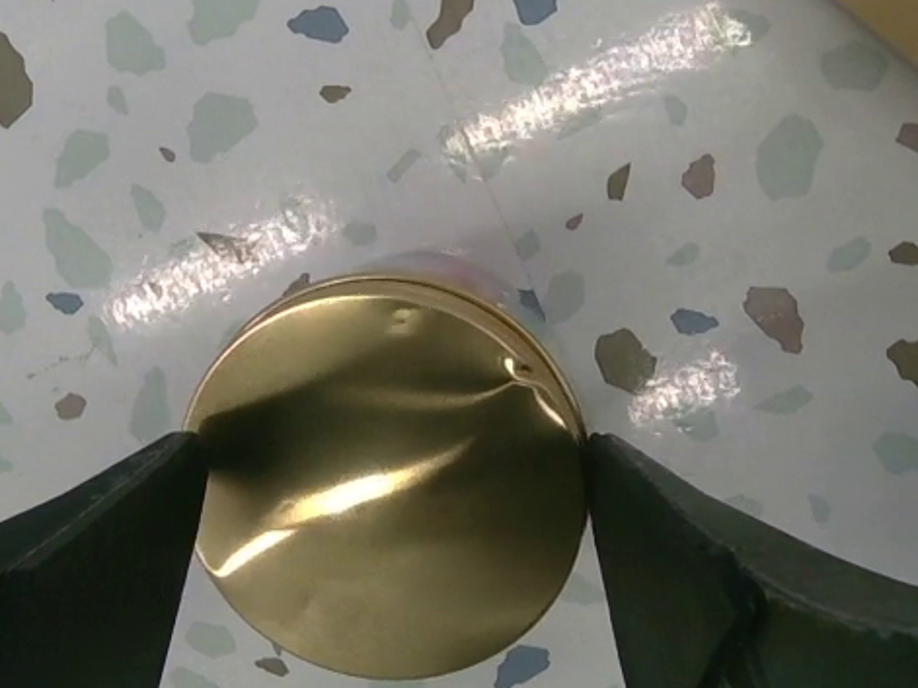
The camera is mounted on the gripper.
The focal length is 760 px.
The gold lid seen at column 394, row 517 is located 0.013 metres from the end effector's fingertips.
